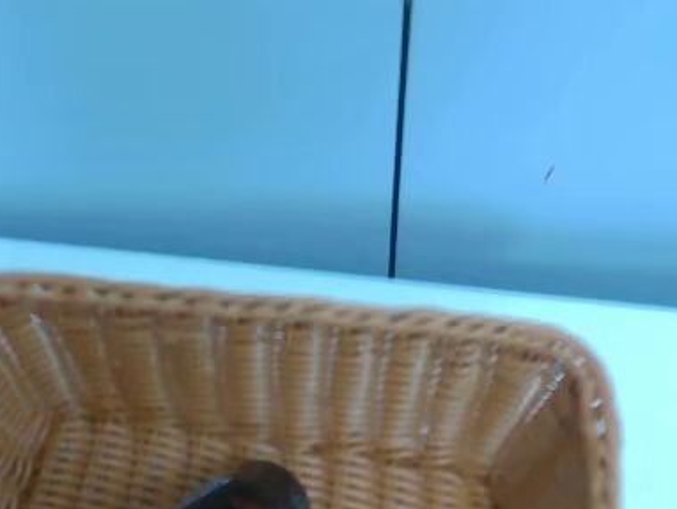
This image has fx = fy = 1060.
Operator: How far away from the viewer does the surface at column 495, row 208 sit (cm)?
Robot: 55.6 cm
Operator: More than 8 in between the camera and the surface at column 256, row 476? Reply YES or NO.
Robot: YES
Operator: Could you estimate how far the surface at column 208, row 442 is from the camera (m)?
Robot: 0.511 m
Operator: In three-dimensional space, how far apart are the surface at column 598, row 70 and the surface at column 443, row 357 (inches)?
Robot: 5.4 in
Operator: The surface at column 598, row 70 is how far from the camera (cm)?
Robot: 46.2 cm
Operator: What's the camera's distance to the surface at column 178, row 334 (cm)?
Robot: 46.9 cm
